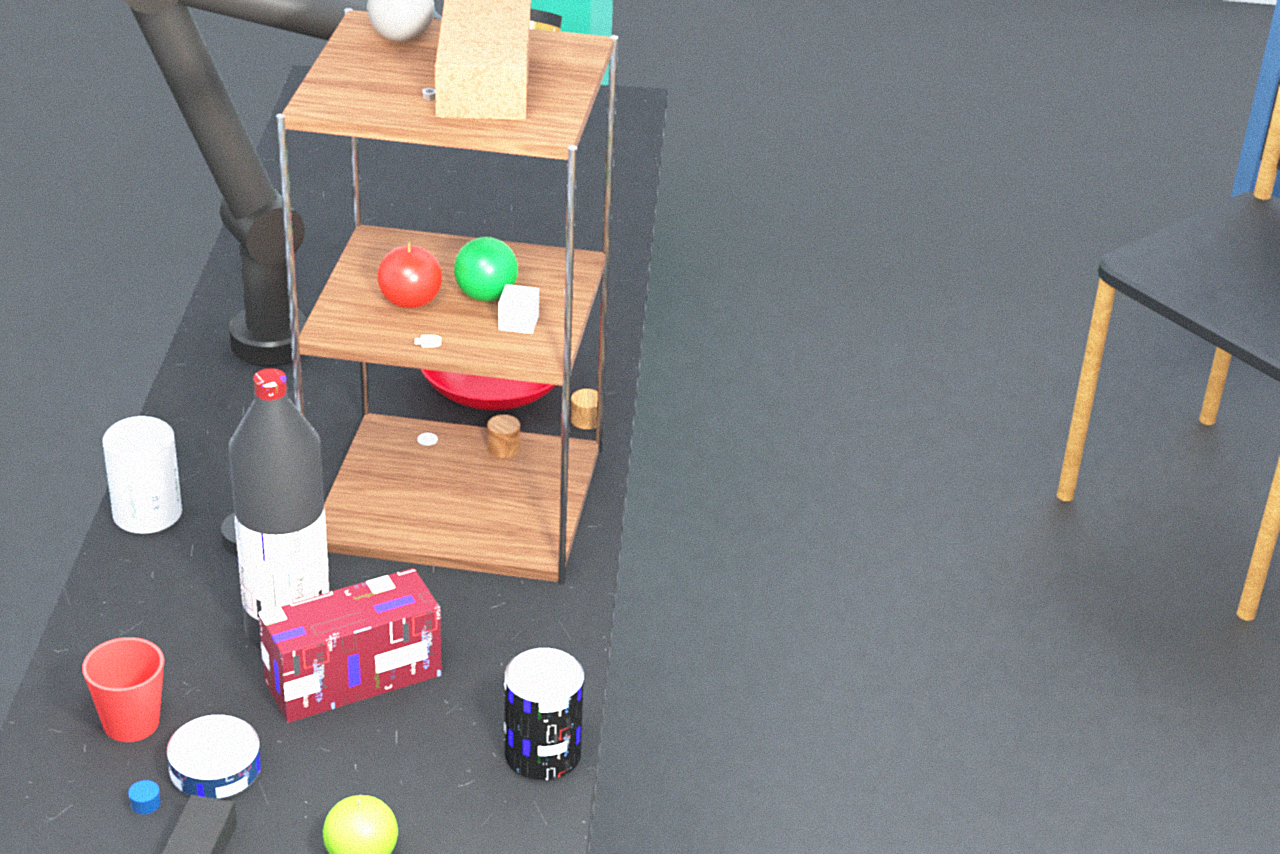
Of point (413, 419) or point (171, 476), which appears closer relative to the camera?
point (171, 476)

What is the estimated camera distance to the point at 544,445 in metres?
2.419

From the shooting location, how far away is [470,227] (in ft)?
9.322

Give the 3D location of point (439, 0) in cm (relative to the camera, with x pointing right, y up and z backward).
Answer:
(-48.6, 103.4, -507.3)

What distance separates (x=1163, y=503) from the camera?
354.4cm

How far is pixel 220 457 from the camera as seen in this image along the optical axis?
7.861 feet

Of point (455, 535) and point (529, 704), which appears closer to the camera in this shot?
point (529, 704)

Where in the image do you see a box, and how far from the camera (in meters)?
(483,59), 1.955 meters

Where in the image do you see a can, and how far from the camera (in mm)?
(543, 714), 1944 mm

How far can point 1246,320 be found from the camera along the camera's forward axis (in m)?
3.161

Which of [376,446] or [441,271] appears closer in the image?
[441,271]

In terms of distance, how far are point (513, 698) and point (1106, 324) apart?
168.3 centimetres

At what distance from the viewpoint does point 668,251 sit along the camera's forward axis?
4.153 meters

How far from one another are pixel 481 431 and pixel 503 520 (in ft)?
0.555

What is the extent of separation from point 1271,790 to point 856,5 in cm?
268.2

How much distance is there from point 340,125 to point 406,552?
20.03 inches

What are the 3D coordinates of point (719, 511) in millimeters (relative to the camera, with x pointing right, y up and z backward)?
(132, -140, -3476)

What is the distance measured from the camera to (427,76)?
80.46 inches

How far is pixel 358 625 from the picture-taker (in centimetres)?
203.3
